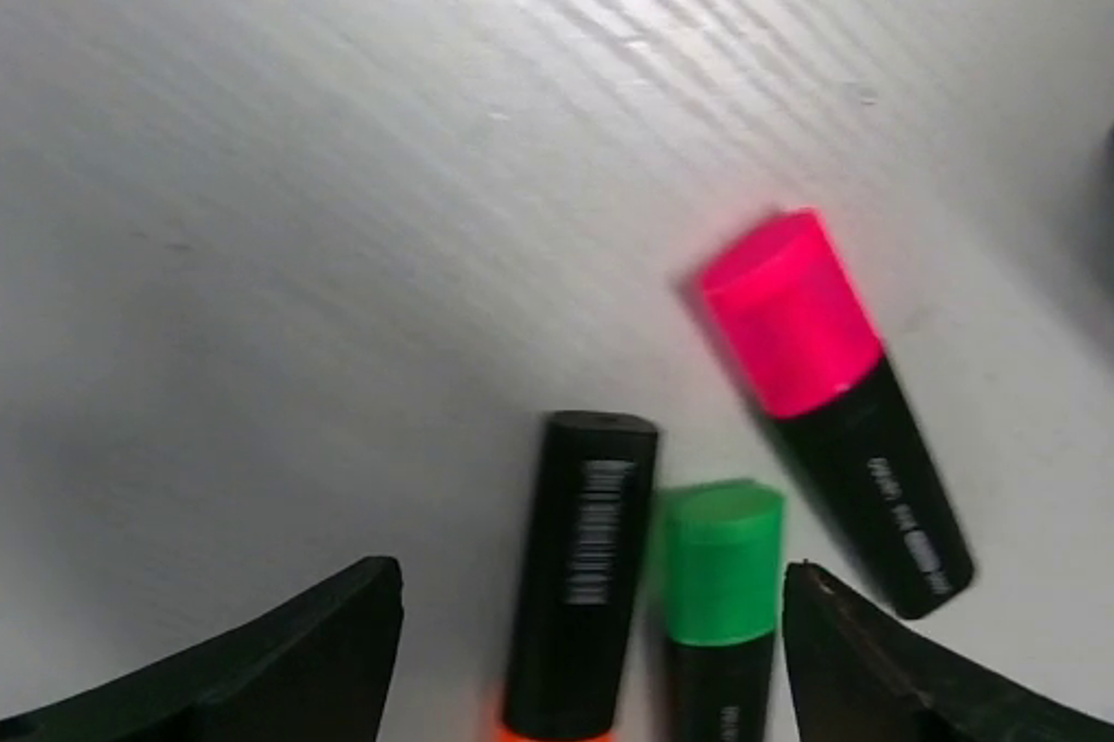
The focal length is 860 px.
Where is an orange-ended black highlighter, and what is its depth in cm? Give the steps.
Position in the image: (573, 616)
Edges: (515, 618), (627, 636)
Span in the image = sqrt((627 - 515)^2 + (636 - 618)^2) = 113 px
Real span ≈ 2.4 cm
Depth = focal length * real span / span in the image = 860 * 2.4 / 113 = 18.3 cm
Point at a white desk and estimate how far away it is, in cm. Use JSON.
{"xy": [265, 204], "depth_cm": 14.2}
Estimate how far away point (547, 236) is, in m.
0.156
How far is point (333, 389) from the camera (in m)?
0.159
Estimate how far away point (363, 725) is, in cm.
12.7
